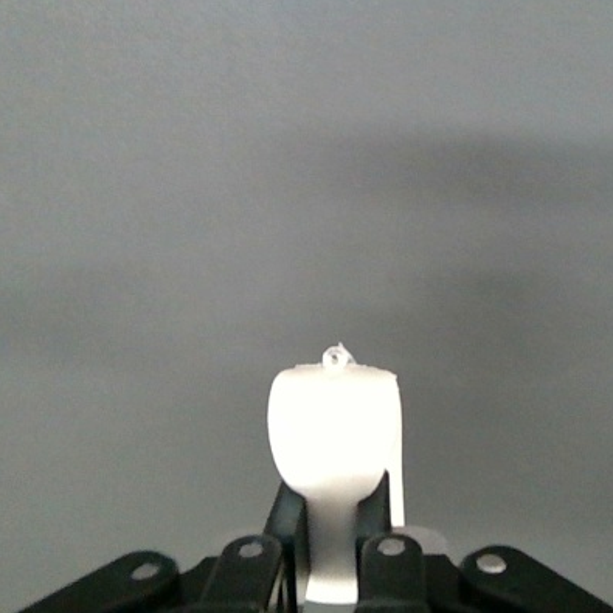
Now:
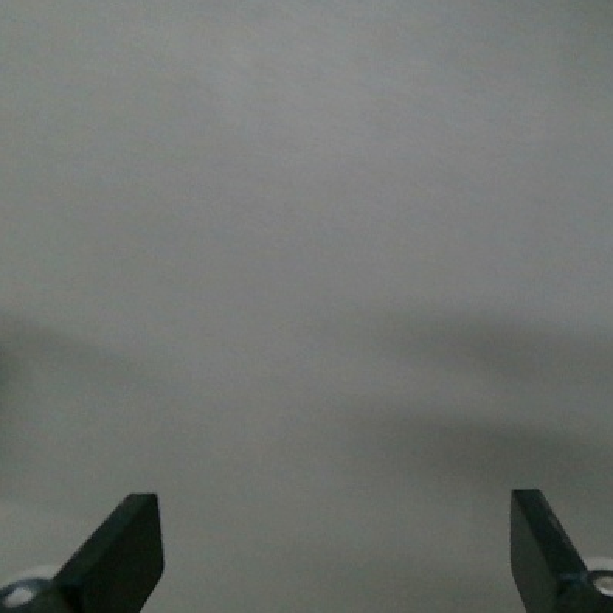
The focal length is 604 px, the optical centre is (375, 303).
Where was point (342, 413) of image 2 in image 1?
[106, 351]
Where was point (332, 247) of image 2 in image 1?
[29, 143]
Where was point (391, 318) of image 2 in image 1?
[135, 229]
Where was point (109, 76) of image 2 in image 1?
out of view
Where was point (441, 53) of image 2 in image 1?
out of view
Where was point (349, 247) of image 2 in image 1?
[53, 140]
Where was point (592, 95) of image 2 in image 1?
out of view
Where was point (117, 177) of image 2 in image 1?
out of view
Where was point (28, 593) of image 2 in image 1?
on the gripper
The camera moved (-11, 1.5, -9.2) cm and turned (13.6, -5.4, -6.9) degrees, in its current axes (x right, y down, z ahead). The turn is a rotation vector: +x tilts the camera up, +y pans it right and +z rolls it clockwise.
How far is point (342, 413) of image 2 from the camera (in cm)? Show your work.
In image 1: (106, 351)
Lens distortion: small
Corrected for the turn = (106, 351) rotated by (-13.6, 5.4, 6.9) degrees = (150, 466)
Parallax in x = 150 - 342 = -192 px
Pixels from centre = 150 - 375 = -225 px
Depth = (focal length × move right - pixels from centre × move ahead) / parallax = (604 × (-11) - (-225) × (-9.2)) / (-192) = (-6644 - 2070) / (-192) = -8714 / (-192) = 45.4 cm
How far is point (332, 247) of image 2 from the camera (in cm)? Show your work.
In image 1: (29, 143)
Lens distortion: small
Corrected for the turn = (29, 143) rotated by (-13.6, 5.4, 6.9) degrees = (124, 260)
Parallax in x = 124 - 332 = -208 px
Pixels from centre = 124 - 375 = -251 px
Depth = (focal length × move right - pixels from centre × move ahead) / parallax = (604 × (-11) - (-251) × (-9.2)) / (-208) = (-6644 - 2309.2) / (-208) = -8953.2 / (-208) = 43.0 cm
